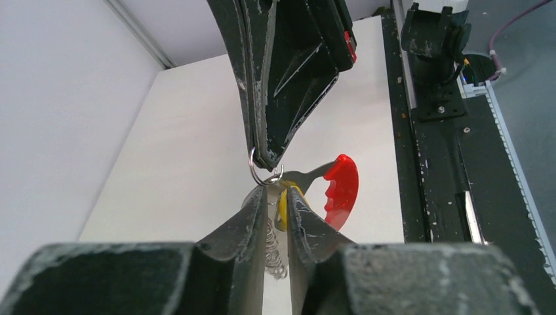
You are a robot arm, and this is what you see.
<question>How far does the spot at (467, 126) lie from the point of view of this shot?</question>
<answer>45.1 centimetres</answer>
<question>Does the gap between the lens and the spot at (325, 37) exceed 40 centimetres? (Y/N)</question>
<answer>N</answer>
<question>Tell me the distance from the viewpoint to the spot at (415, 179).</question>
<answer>45.0 centimetres</answer>
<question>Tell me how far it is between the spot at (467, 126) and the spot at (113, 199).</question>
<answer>75.8 centimetres</answer>
